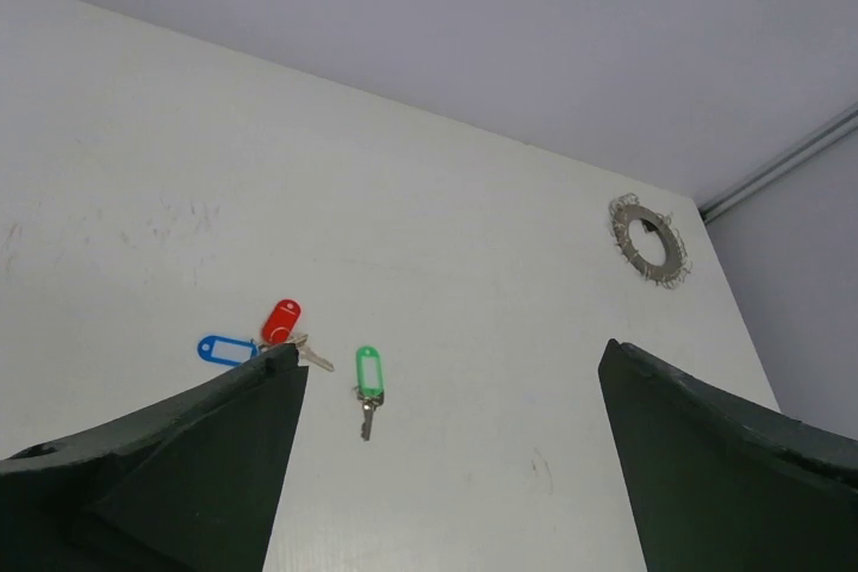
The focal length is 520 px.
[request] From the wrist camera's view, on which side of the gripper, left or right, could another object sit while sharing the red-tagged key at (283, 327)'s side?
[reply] Left
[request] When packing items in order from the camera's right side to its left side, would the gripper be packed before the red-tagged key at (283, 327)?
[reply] Yes
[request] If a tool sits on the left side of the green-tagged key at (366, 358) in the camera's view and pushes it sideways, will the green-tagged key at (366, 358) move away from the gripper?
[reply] No
